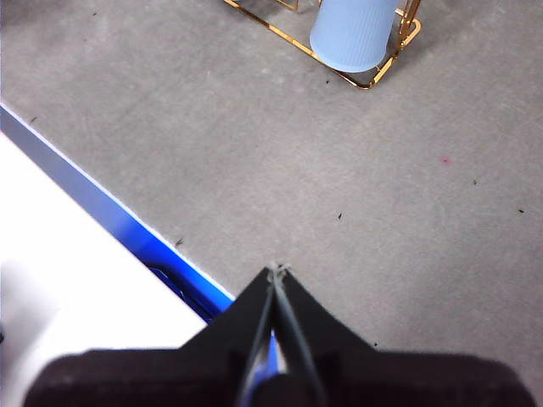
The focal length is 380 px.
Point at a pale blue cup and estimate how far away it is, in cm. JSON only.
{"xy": [351, 30], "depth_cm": 35.5}
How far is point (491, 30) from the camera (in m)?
0.47
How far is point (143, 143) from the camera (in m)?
0.41
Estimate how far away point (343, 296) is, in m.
0.36
